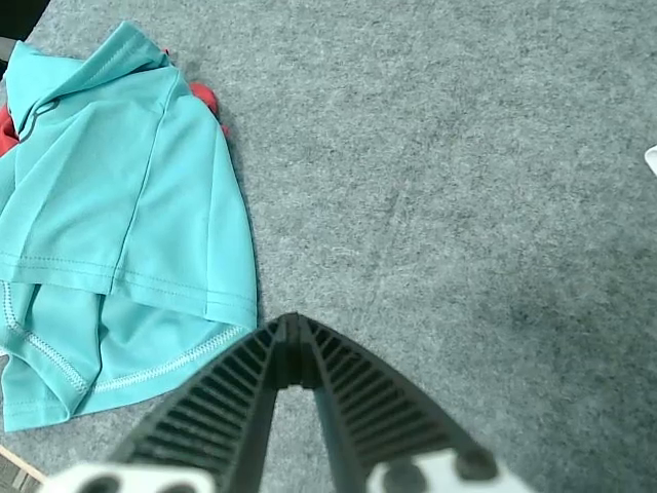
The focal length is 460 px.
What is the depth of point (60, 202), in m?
0.288
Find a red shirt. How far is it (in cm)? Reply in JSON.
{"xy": [205, 98], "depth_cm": 33.4}
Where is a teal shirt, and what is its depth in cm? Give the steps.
Location: (114, 215)
Edge pixels: (115, 29), (133, 403)
Apparent size = sqrt((133 - 115)^2 + (403 - 29)^2) = 374 px
Physical size ≈ 23.6 cm
Depth = focal length * physical size / apparent size = 460 * 23.6 / 374 = 29.0 cm
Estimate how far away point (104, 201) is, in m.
0.295
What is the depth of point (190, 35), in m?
0.369
